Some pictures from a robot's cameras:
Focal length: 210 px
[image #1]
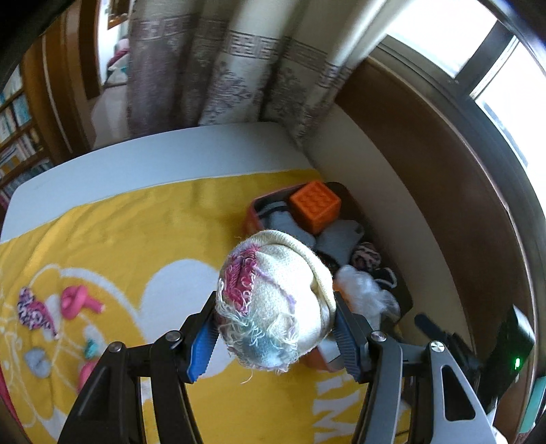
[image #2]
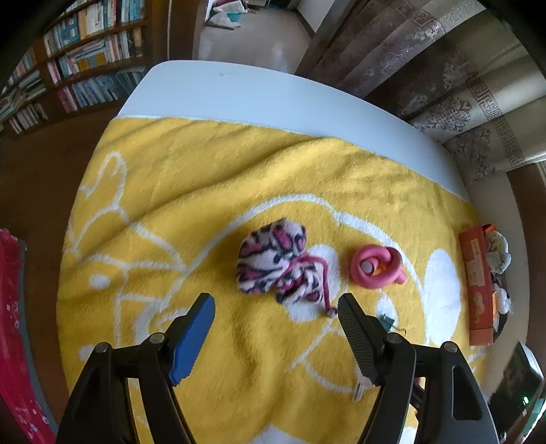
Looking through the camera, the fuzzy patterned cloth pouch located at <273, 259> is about 143mm away.
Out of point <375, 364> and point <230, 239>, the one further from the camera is point <230, 239>.
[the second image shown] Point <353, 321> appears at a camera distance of 92mm.
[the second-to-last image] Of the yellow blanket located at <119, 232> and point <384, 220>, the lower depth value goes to the yellow blanket located at <119, 232>.
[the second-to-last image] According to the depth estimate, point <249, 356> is 79mm from the camera.
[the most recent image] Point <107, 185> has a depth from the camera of 150mm.
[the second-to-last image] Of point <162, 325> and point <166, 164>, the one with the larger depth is point <166, 164>.
